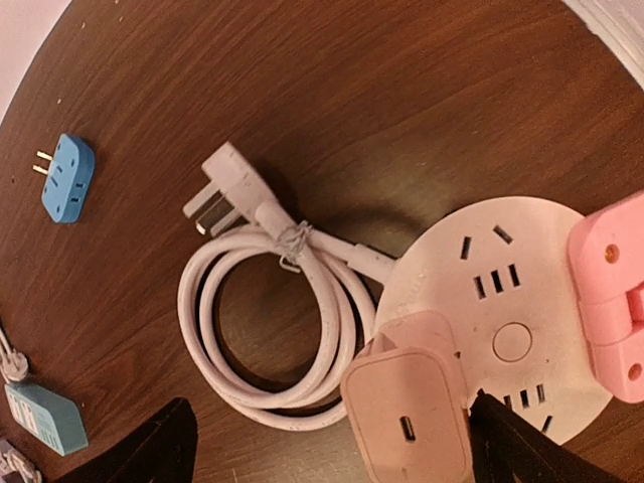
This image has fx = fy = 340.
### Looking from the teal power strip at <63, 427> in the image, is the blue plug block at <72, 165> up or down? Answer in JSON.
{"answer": "up"}

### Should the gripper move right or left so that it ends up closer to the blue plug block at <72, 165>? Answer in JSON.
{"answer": "left"}

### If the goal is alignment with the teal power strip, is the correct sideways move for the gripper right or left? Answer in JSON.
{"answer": "left"}

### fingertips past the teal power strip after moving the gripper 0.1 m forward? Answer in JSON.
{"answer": true}

